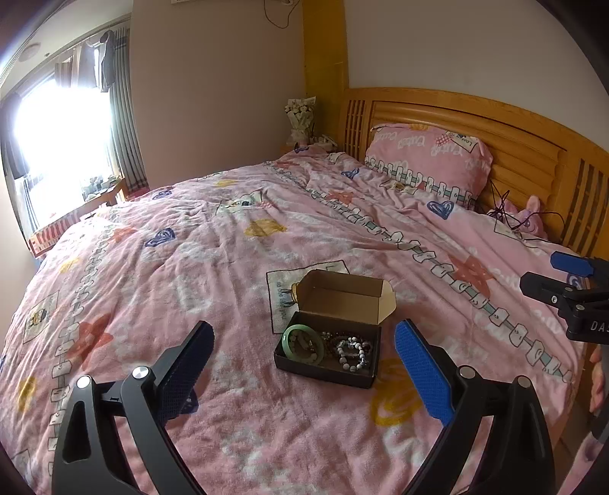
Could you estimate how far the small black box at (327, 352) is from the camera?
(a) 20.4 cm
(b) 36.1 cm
b
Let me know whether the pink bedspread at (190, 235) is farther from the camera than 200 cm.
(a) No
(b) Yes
a
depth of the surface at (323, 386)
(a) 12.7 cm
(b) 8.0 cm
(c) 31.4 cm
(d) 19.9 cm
c
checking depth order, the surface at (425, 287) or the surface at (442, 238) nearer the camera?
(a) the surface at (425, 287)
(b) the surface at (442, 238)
a
